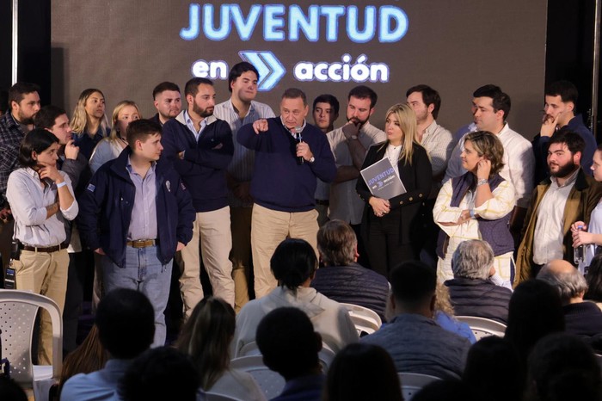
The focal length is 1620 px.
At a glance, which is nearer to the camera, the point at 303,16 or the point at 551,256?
the point at 551,256

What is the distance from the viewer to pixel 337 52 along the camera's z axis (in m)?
13.6

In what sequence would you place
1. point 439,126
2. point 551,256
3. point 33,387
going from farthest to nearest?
point 439,126 > point 551,256 > point 33,387

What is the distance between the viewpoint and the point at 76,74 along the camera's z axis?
45.1 ft

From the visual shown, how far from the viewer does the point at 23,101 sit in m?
11.7

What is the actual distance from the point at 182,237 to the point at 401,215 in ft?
5.79

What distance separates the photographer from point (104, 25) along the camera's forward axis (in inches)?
540

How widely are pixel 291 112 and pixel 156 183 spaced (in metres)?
1.53

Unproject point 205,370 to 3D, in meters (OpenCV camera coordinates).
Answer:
(-0.32, 0.56, 5.39)

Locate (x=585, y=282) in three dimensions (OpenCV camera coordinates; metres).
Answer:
(1.26, 0.36, 7.18)

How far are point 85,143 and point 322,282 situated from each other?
4.03 metres

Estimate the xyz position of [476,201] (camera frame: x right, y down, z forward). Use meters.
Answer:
(1.13, 0.01, 10.44)

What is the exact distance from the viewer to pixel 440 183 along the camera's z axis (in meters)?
12.5

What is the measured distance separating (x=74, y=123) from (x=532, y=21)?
3.99 meters

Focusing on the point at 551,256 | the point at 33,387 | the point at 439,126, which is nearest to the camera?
the point at 33,387

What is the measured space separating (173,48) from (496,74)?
2.73m

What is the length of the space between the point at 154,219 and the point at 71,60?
3.81 meters

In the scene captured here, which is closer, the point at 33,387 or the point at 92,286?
the point at 33,387

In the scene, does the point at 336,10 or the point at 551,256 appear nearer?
the point at 551,256

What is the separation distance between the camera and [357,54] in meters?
13.6

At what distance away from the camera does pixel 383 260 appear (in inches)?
456

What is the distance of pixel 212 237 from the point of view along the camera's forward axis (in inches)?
466

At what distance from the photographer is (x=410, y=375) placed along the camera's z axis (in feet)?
17.3
